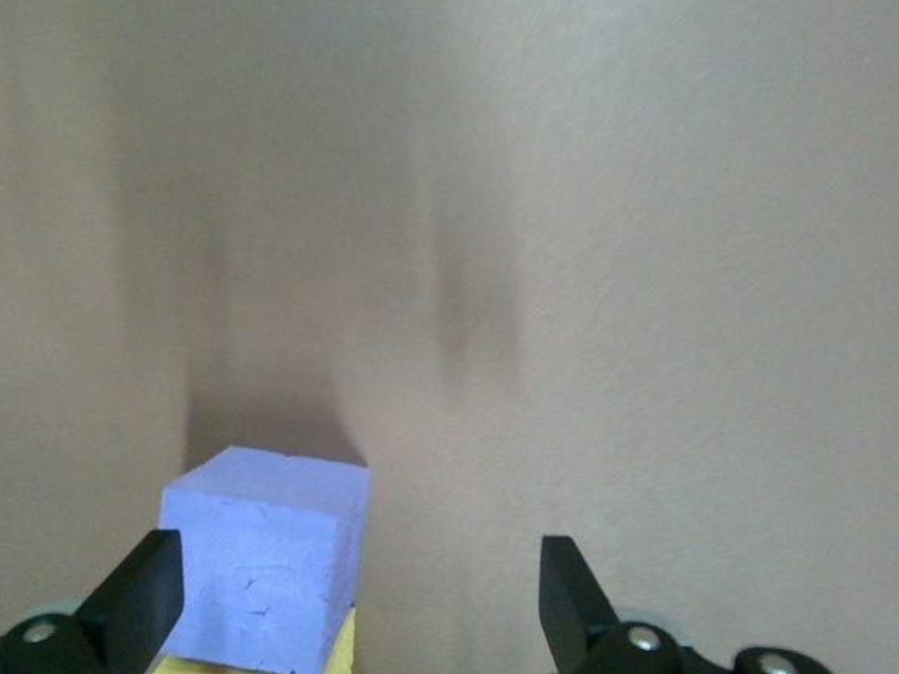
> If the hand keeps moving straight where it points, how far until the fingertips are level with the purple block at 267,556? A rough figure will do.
3 cm
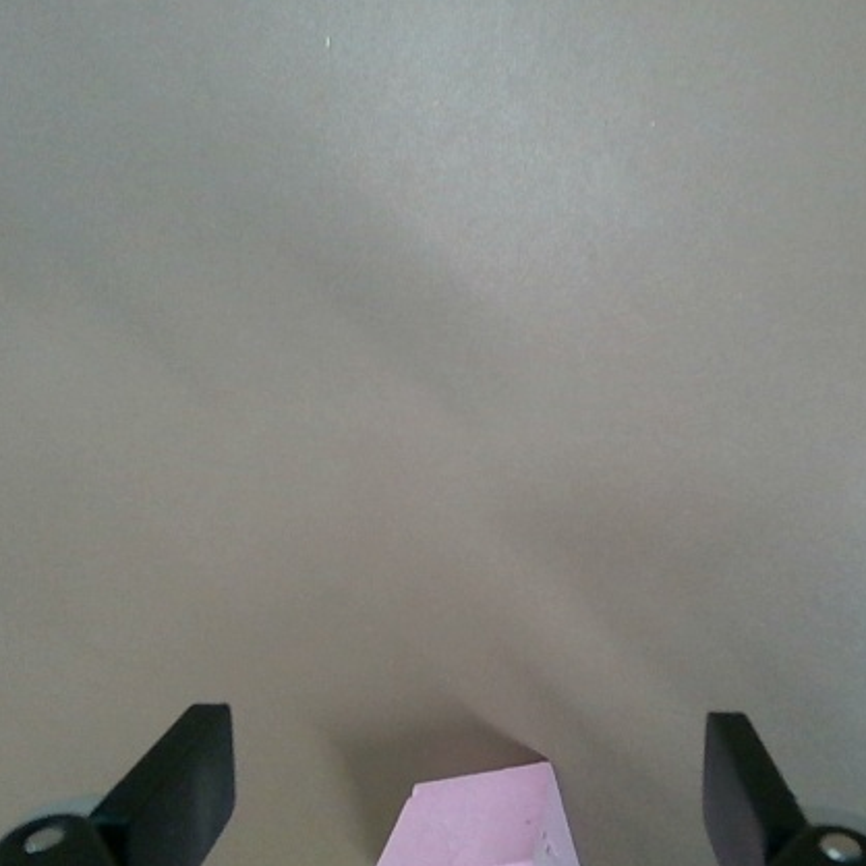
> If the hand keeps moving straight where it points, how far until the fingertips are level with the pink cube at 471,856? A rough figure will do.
11 cm
